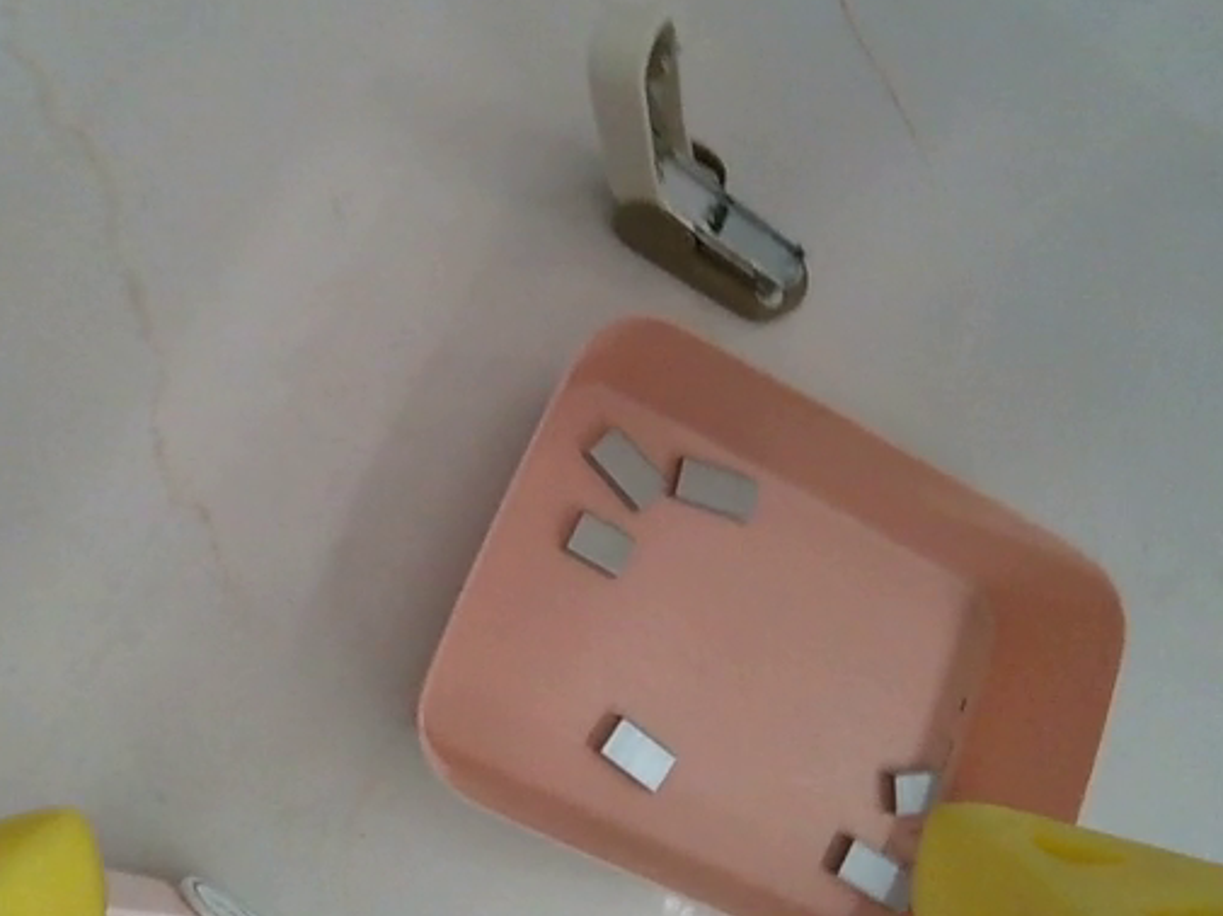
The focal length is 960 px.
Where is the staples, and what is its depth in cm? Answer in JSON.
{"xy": [638, 754], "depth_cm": 26.9}
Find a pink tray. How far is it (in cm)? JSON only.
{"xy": [807, 653], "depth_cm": 29.0}
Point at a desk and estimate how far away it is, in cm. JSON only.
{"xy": [83, 287], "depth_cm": 25.5}
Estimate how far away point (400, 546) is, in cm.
26.7
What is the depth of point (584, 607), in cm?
27.5
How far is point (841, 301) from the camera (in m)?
0.31
